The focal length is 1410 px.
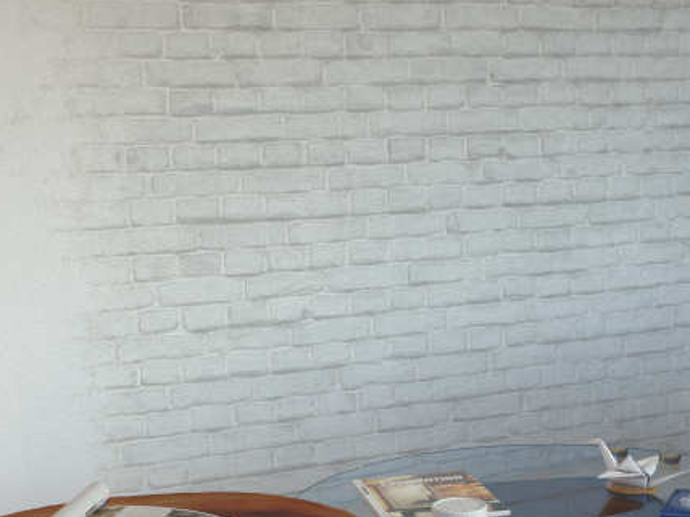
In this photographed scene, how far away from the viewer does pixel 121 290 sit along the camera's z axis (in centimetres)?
388

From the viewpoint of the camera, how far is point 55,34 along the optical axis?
12.3 feet

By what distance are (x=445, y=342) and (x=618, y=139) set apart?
2.84 ft

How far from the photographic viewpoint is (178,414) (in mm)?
3975

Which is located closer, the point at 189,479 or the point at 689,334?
the point at 189,479

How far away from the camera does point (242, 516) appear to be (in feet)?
8.72

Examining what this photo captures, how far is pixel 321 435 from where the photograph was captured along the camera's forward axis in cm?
416

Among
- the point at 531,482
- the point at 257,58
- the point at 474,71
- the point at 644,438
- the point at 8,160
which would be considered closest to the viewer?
the point at 531,482

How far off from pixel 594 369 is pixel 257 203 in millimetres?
1283

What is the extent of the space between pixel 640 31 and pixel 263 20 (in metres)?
1.26

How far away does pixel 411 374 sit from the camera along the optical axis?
4.27 metres

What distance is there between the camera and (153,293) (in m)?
3.92

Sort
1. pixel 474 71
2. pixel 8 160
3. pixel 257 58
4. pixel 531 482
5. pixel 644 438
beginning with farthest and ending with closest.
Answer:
pixel 644 438 → pixel 474 71 → pixel 257 58 → pixel 8 160 → pixel 531 482

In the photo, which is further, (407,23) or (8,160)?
(407,23)

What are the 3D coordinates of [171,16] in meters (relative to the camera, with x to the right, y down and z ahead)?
(-0.46, -0.63, 3.88)

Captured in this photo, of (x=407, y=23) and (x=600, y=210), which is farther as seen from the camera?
(x=600, y=210)

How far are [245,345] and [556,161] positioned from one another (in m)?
1.15

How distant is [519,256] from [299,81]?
0.90 m

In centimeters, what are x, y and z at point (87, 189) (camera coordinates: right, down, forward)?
(-68, -18, 382)

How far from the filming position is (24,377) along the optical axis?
12.4 feet

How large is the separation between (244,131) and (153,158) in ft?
0.88

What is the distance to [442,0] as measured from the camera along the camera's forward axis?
4.20m

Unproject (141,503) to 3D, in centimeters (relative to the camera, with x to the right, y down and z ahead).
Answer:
(-40, 49, 277)
